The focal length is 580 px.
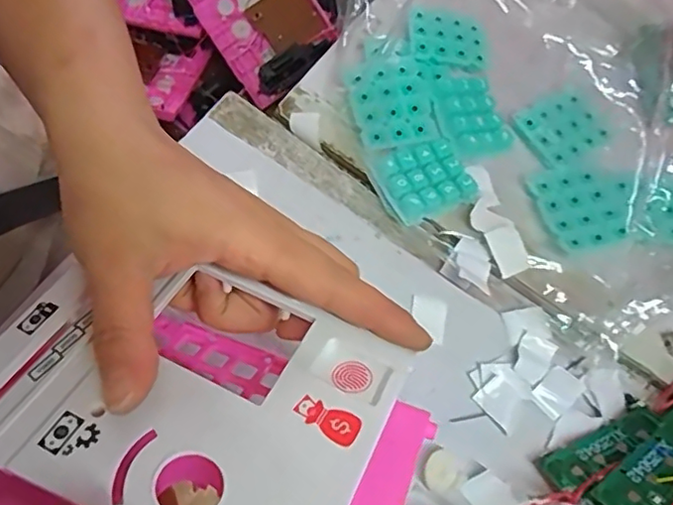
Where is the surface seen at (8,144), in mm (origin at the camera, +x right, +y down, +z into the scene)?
(-226, -75, 371)

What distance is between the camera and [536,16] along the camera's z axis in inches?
18.40

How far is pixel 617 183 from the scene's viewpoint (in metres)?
0.411

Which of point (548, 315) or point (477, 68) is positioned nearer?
point (548, 315)

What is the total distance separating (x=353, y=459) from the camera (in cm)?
19.3

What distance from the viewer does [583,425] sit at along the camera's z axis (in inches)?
14.06

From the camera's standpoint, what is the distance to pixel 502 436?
1.132ft

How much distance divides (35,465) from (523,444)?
0.876 feet

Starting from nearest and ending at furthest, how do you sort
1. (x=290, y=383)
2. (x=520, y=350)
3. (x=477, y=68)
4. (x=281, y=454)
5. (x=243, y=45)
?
(x=281, y=454) → (x=290, y=383) → (x=520, y=350) → (x=477, y=68) → (x=243, y=45)

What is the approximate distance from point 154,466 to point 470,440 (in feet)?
0.700

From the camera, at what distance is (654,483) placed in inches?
12.40

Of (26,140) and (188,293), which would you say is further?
(26,140)

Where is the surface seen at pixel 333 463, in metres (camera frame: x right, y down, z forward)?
(-0.002, 0.068, 0.190)

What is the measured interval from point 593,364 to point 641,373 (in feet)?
0.101

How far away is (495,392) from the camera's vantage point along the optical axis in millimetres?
352

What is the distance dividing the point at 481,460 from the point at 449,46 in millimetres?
268

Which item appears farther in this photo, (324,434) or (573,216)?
(573,216)

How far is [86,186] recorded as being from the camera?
0.214 m

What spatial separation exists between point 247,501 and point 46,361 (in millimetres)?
92

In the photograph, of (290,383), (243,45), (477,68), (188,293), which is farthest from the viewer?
(243,45)

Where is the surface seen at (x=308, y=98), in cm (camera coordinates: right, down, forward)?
(-2.1, -10.2, 39.2)

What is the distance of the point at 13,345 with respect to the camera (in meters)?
0.204

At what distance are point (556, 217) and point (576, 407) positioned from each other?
114 millimetres
